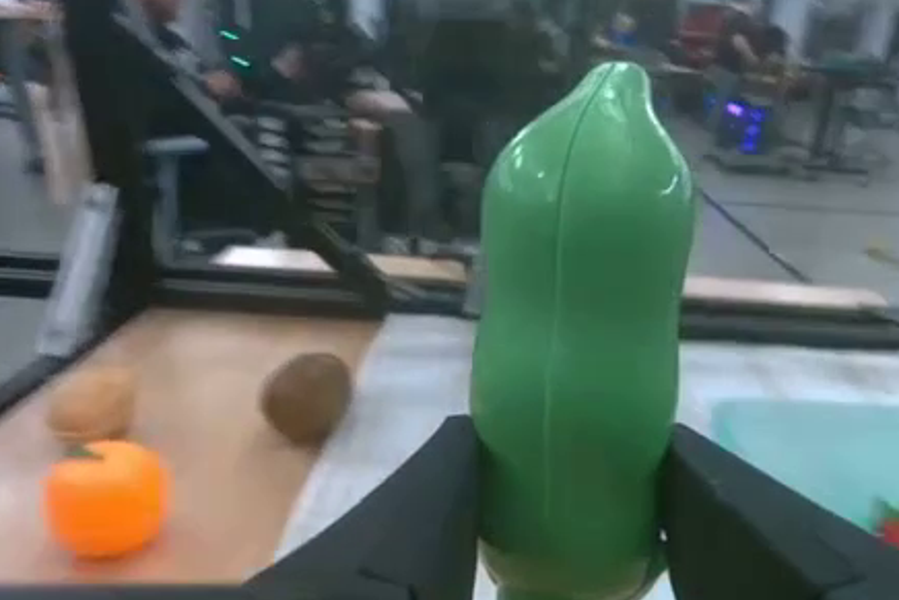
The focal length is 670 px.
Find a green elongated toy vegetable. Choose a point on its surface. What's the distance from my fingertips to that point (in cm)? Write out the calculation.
Where the fingertips would meet: at (566, 470), depth: about 10.9 cm
Green elongated toy vegetable: at (590, 182), depth: about 9.1 cm
Ahead = object depth - fingertip depth = 9.1 - 10.9 = -1.8 cm
Right of the fingertips: about 0.2 cm
Down from the fingertips: about -4.2 cm
Straight-line distance = sqrt(ahead^2 + right^2 + down^2) = sqrt((-1.8)^2 + 0.2^2 + (-4.2)^2) = 4.6 cm
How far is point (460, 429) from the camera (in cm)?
10.2
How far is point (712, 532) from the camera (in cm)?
8.2
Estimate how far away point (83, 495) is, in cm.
30.9
